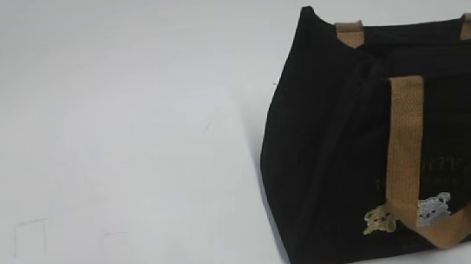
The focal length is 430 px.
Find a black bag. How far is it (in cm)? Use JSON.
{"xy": [339, 151], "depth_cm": 35.4}
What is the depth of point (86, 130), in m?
0.581
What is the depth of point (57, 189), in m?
0.507
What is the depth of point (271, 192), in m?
0.484
